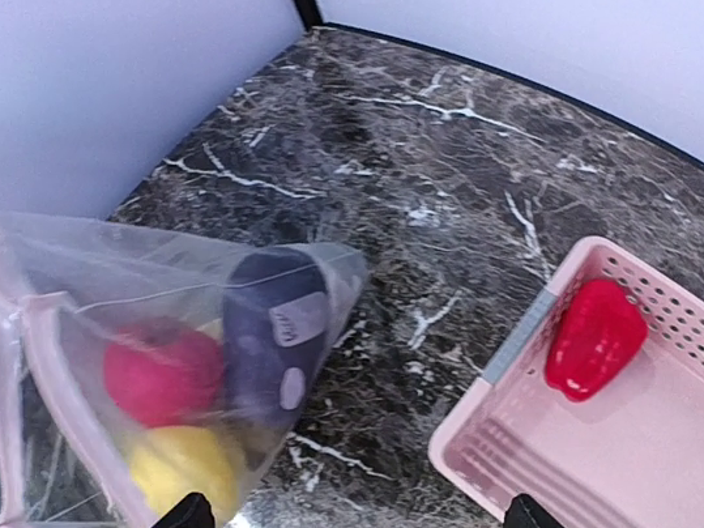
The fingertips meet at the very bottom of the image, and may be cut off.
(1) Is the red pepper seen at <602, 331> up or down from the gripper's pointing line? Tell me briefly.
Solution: Shift down.
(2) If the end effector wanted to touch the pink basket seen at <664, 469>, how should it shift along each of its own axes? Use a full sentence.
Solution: Move 250 mm to the right, 166 mm down and 136 mm forward.
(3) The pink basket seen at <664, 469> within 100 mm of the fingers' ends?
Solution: No
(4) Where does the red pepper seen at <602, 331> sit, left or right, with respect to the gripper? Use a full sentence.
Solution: The red pepper seen at <602, 331> is positioned to the gripper's right.
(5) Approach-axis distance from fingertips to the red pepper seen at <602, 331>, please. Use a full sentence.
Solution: The red pepper seen at <602, 331> lies ahead of the gripper tips, along the gripper axis, by 192 mm.
